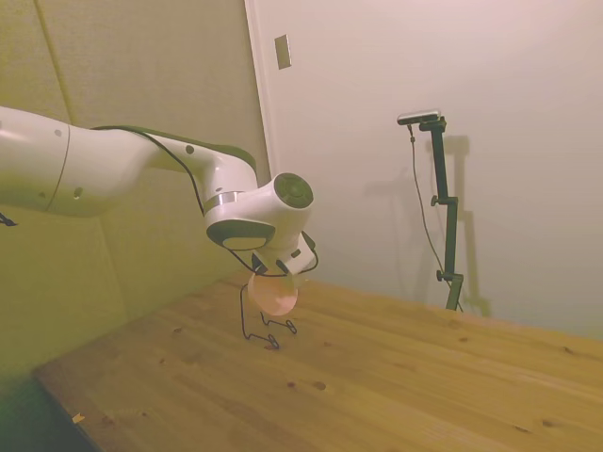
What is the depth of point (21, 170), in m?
0.381
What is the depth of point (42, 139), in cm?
39.1
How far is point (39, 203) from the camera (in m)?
0.412
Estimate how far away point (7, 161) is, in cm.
37.2
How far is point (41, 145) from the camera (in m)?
0.389
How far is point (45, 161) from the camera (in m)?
0.391
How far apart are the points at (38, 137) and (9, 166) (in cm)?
4.1
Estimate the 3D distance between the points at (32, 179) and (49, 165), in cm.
2.2
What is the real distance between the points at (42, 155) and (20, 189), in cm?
4.3
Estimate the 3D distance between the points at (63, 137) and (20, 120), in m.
0.040
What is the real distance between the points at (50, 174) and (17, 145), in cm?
3.9
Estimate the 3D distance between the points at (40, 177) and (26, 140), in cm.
3.9
